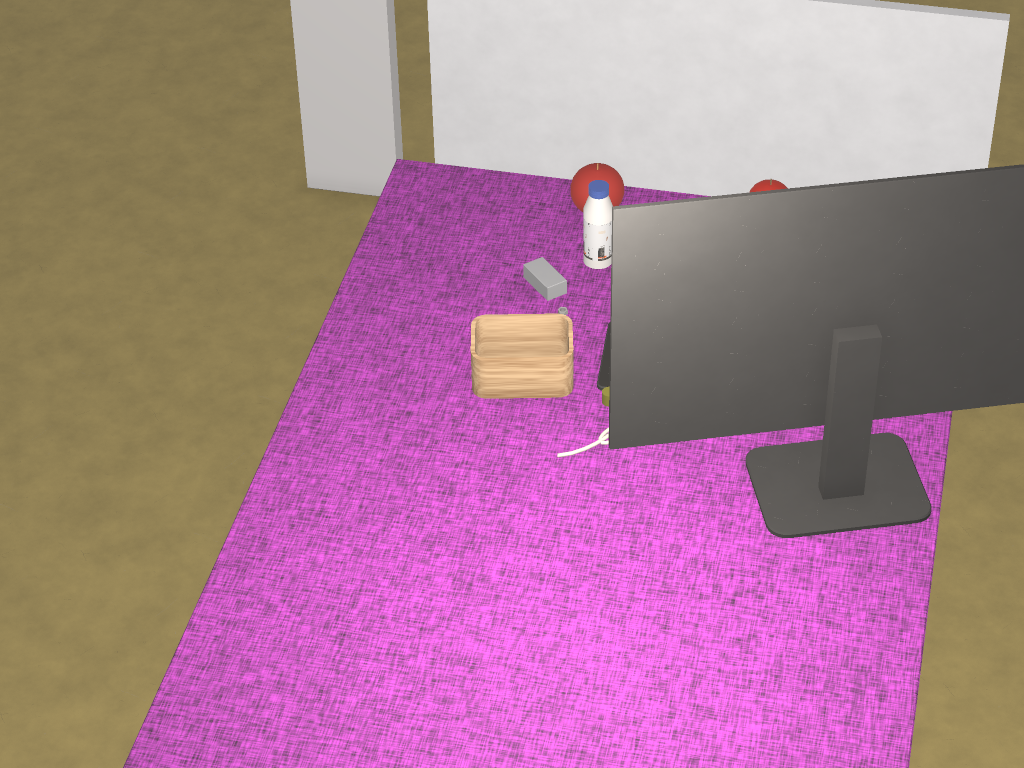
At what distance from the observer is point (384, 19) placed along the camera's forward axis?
4353 mm

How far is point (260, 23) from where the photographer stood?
5.14m

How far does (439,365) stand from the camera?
323.3 centimetres

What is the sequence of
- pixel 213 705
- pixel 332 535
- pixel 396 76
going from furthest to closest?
pixel 396 76 → pixel 332 535 → pixel 213 705

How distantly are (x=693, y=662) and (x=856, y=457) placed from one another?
0.37 meters

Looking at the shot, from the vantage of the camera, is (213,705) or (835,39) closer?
(213,705)

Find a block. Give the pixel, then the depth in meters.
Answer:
(545, 278), 3.337 meters

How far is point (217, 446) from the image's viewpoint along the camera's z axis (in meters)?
4.08

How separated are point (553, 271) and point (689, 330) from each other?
0.57 meters

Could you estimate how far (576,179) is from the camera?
3.46 metres

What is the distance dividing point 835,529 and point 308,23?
6.130ft

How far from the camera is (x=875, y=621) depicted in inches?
112.21

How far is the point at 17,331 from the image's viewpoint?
4.34m

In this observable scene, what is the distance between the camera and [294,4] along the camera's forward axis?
14.358 ft

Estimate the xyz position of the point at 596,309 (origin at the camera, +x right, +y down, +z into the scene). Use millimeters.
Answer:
(123, -108, 3321)

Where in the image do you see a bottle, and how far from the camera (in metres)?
[597, 226], 3.341 metres

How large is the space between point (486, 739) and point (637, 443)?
1.459 feet

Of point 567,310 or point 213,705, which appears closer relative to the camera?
point 213,705

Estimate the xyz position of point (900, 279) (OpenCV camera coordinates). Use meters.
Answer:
(0.476, -0.128, 2.807)
